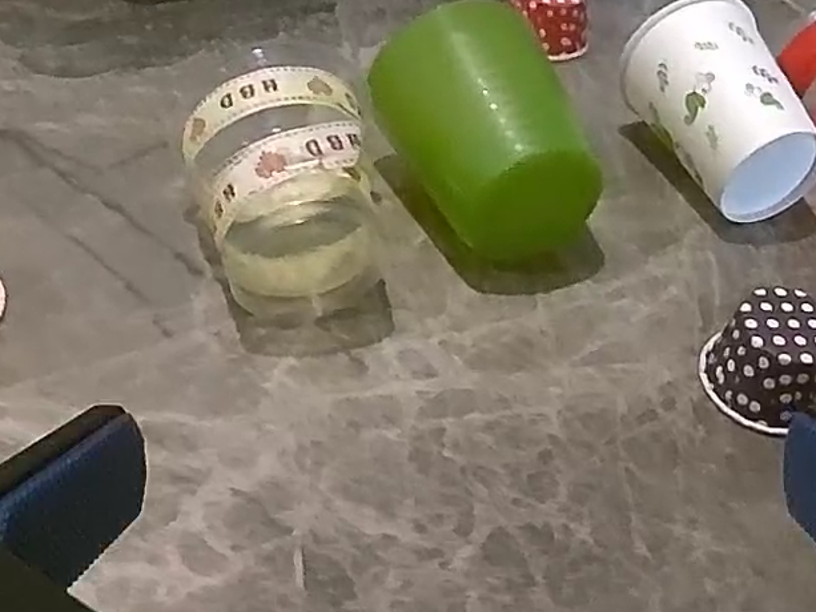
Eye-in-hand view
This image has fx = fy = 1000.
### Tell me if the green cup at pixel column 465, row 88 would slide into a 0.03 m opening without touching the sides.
No.

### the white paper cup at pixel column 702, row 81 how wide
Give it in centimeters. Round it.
The white paper cup at pixel column 702, row 81: about 6 cm.

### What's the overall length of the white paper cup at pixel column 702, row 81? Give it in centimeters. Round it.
10 cm or so.

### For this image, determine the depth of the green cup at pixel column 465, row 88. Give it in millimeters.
I'd say 355 mm.

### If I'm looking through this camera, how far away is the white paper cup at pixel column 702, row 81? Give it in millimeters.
Around 394 mm.

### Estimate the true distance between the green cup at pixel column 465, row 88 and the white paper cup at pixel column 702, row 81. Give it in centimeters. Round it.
Somewhere around 10 cm.

